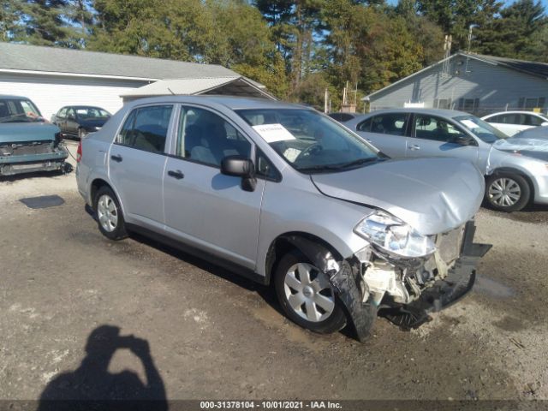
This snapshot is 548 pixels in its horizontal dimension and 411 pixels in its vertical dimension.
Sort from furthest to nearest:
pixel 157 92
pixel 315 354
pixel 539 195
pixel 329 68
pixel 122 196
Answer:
pixel 329 68, pixel 157 92, pixel 539 195, pixel 122 196, pixel 315 354

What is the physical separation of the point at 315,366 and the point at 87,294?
2308 millimetres

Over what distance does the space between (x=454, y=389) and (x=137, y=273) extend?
10.4 feet

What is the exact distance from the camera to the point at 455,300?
3182mm

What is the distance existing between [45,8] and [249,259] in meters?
52.0

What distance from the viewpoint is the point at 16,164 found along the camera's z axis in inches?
336

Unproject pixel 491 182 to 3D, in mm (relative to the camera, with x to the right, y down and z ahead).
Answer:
(3760, -393, 7336)

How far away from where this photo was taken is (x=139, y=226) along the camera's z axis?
4797mm

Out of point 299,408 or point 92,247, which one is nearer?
point 299,408

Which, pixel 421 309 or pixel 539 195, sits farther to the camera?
pixel 539 195

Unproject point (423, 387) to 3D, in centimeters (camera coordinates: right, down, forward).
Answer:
(100, 121, 282)

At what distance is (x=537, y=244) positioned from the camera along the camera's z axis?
564cm

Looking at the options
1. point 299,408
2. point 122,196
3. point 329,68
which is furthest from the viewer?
point 329,68

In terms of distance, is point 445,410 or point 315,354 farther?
point 315,354

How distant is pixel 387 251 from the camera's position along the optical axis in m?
2.87

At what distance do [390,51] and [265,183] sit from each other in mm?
44710

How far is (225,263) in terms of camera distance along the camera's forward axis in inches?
152

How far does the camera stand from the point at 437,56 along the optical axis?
44875mm

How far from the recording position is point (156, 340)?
3293 millimetres

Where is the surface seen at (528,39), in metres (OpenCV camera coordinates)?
(28.27, -18.39, 47.00)

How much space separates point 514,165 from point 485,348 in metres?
4.81

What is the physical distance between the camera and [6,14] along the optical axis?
139 feet

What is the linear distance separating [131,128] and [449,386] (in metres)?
4.08
